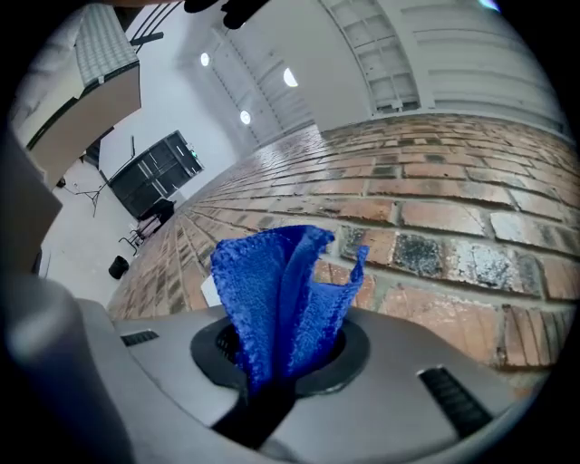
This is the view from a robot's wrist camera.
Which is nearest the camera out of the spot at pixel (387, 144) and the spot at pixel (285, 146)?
The spot at pixel (387, 144).
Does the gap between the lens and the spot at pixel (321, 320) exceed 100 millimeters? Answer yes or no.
No.
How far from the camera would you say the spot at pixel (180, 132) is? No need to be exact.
Around 3099 millimeters.
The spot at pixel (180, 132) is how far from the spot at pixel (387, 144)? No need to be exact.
Around 5509 millimeters.
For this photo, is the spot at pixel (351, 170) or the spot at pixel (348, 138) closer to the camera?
The spot at pixel (351, 170).
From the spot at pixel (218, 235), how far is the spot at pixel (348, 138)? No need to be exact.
Around 600 millimeters.
